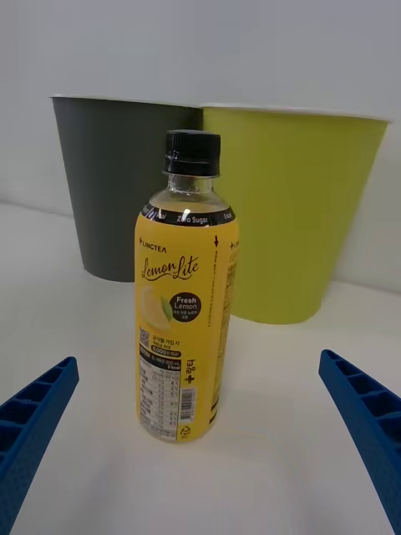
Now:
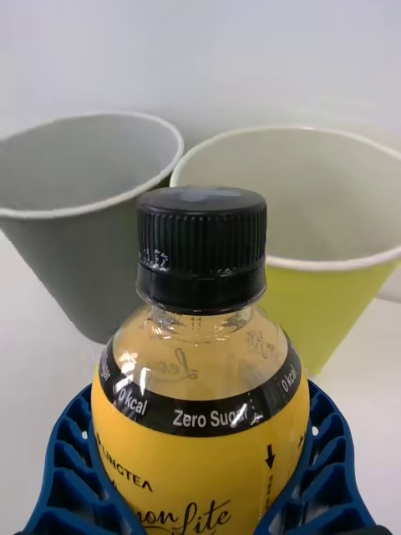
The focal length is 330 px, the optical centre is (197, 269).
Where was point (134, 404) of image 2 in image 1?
moved
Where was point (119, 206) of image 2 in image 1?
[158, 103]
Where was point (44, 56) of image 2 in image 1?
[118, 66]
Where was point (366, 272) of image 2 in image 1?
[335, 125]
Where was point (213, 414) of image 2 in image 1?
moved
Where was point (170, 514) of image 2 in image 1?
moved
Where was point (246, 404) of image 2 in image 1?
moved
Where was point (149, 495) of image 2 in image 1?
moved
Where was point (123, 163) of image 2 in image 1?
hidden
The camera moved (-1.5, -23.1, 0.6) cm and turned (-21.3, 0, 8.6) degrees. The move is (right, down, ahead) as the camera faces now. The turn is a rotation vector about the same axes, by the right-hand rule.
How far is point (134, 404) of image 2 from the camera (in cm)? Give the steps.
Match in image 1: it moved, so can't triangulate
Depth by eye ≈ 8.2 cm
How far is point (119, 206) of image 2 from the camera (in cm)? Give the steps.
Match in image 1: (158, 103)
Lens distortion: small
Corrected for the turn = (158, 103) rotated by (21.3, 0, -8.6) degrees = (102, -85)
Disparity in y = -85 − 206 = -291 px
Pixels from centre = -85 − 269 = -354 px
Depth = (focal length × move down − pixels from centre × move ahead) ÷ disparity = (330 × (-23.1) − (-354) × 0.6) ÷ (-291) = (-7623 − (-212.4)) ÷ (-291) = -7410.6 ÷ (-291) = 25.5 cm
